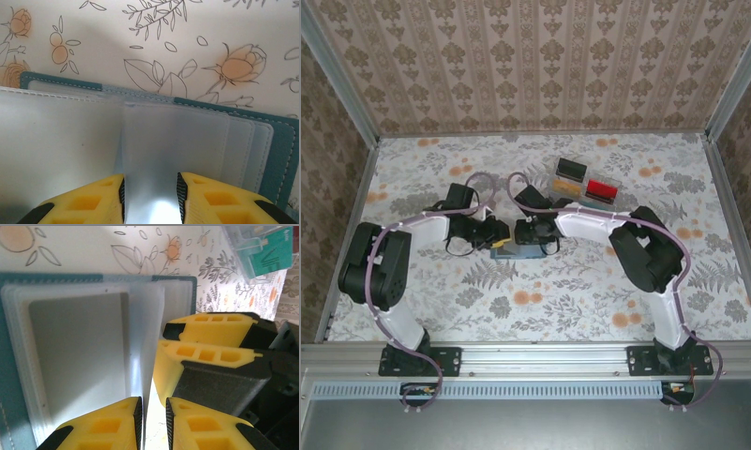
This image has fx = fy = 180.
From the wrist camera view, how far is the card holder at column 282, row 154 from the fingertips, in centimeters? Number only. 6.1
